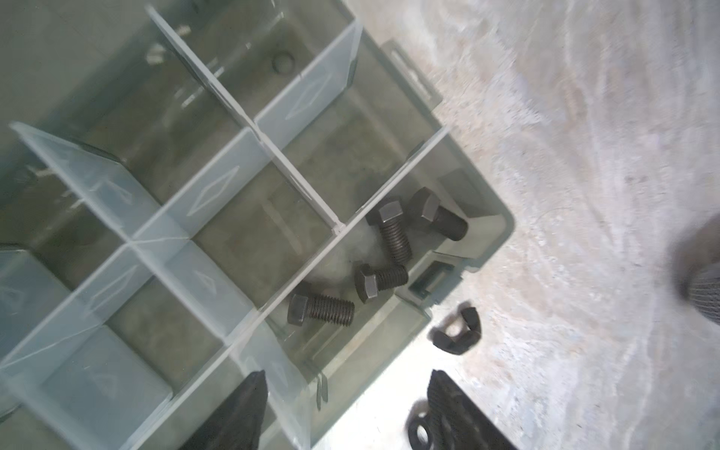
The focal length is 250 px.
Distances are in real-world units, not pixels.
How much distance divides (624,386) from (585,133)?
19.1 cm

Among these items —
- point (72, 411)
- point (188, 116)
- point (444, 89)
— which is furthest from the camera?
point (444, 89)

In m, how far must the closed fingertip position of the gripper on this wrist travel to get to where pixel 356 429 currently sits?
0.112

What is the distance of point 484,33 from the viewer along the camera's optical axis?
0.603ft

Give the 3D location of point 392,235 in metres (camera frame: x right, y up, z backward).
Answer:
(0.028, 0.002, -0.159)

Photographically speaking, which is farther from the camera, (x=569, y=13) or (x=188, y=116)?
(x=569, y=13)

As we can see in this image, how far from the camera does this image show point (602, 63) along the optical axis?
195 mm

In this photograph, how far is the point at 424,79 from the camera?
176mm

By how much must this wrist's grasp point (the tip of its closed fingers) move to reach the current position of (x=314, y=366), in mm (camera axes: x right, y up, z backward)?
(-22, -30, -76)

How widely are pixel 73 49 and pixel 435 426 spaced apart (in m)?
0.267

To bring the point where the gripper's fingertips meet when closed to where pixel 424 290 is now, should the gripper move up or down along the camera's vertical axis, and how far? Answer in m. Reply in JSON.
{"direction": "up", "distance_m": 0.023}

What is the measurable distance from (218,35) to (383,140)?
0.403ft

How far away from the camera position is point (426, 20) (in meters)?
0.178

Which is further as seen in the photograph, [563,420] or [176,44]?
[563,420]

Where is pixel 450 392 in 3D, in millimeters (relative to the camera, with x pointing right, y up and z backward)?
(32, -45, -79)

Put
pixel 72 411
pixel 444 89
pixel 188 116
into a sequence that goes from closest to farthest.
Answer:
pixel 72 411
pixel 188 116
pixel 444 89

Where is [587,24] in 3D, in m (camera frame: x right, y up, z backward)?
(0.183, 0.154, -0.193)

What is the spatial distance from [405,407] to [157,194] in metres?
0.214

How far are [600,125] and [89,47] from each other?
35.7cm

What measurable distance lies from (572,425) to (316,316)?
0.221 m

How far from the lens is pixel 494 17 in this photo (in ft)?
0.605

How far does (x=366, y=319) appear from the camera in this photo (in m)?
0.176

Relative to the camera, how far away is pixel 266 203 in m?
0.165

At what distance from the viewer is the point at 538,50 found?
0.189m

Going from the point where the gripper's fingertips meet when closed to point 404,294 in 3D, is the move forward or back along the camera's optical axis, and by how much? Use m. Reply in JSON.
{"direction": "forward", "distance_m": 0.072}

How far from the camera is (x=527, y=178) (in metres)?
0.190

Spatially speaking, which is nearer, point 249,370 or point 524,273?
point 249,370
